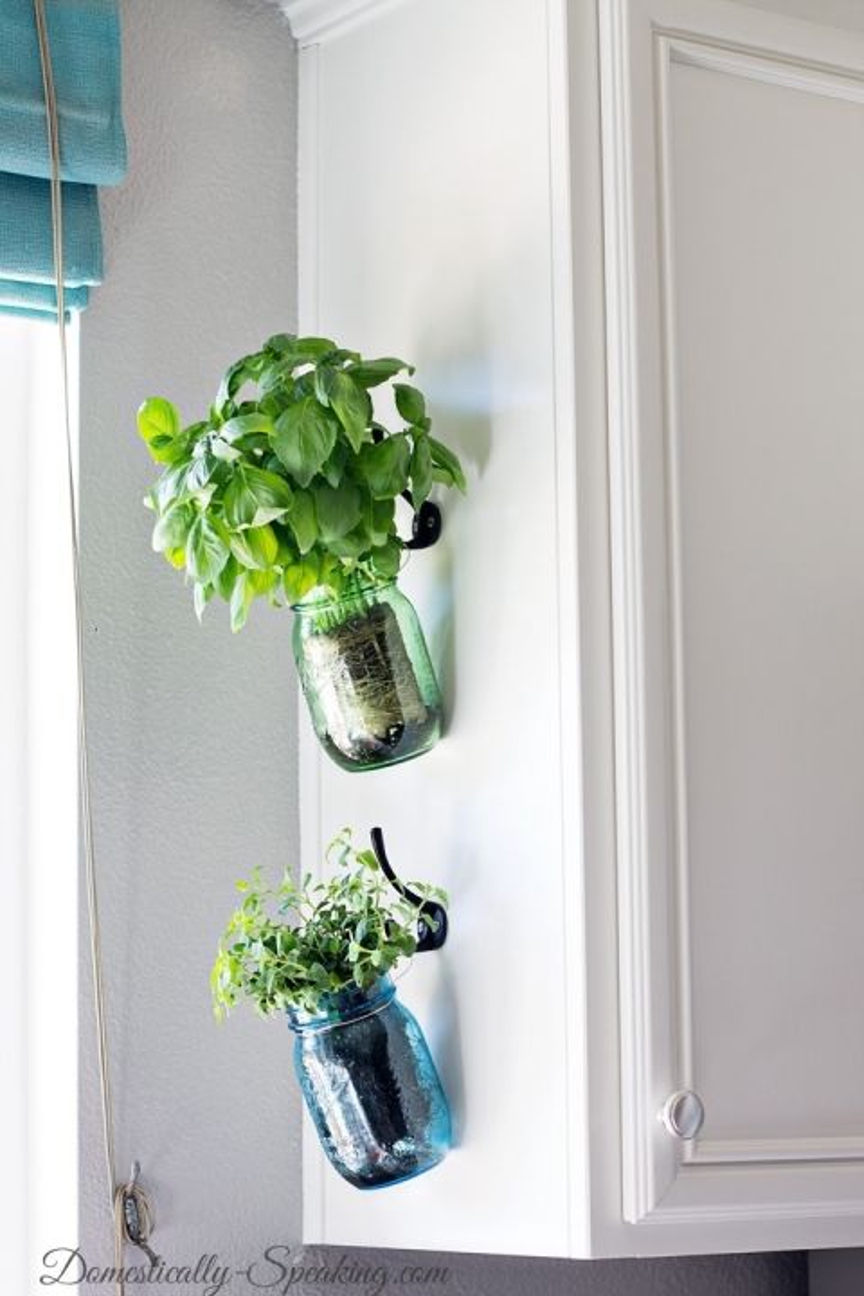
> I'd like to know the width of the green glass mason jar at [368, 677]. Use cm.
8.1 cm
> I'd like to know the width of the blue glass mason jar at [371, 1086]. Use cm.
8.2 cm
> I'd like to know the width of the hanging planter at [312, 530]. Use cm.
17.9 cm
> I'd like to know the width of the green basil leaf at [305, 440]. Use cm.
3.7 cm
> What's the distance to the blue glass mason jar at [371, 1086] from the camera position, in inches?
67.3 in
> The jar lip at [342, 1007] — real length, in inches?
2.7 in
